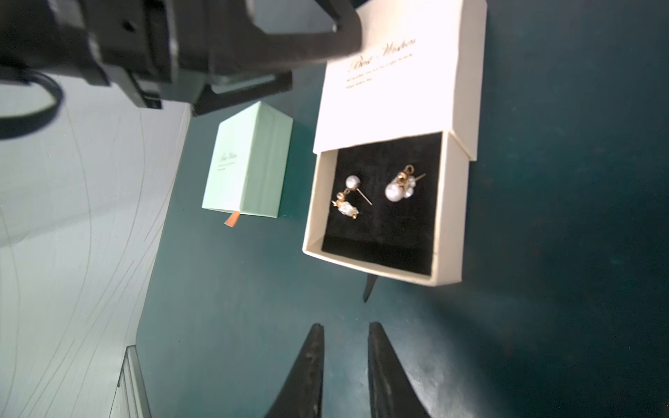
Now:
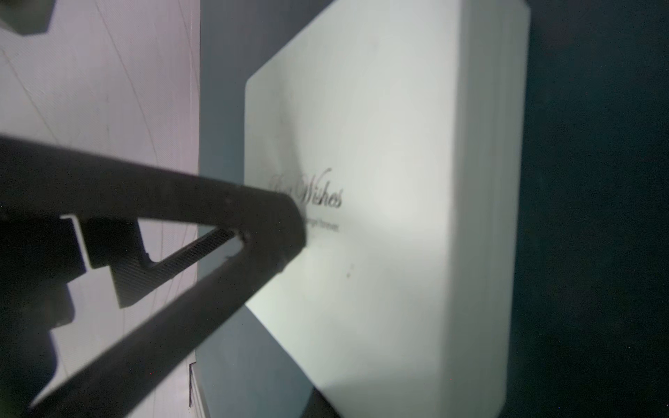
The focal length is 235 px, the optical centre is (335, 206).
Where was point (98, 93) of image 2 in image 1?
[115, 116]
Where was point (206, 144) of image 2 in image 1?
[186, 160]
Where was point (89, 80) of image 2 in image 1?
[111, 107]
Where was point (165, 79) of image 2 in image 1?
[165, 115]
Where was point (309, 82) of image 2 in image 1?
[235, 127]
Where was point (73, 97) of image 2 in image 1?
[96, 116]
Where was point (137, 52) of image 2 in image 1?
hidden
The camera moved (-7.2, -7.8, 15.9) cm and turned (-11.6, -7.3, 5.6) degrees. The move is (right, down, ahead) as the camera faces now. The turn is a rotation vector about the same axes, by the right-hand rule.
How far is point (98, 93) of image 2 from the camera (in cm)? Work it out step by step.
Match in image 1: (115, 116)
Lens distortion: small, but non-square pixels can throw off triangulation
Depth by eye: about 32.3 cm
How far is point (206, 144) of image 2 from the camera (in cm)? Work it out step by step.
Match in image 1: (186, 160)
Lens distortion: small
Corrected for the turn = (186, 160) rotated by (11.6, 7.3, -5.6) degrees = (213, 127)
Disparity in y = 127 - 144 = -17 px
Pixels from centre = 127 - 206 = -79 px
Depth = (focal length * move down - pixels from centre * move ahead) / disparity = (235 * (-7.8) - (-79) * 15.9) / (-17) = (-1833 - (-1256.1)) / (-17) = -576.9 / (-17) = 33.9 cm
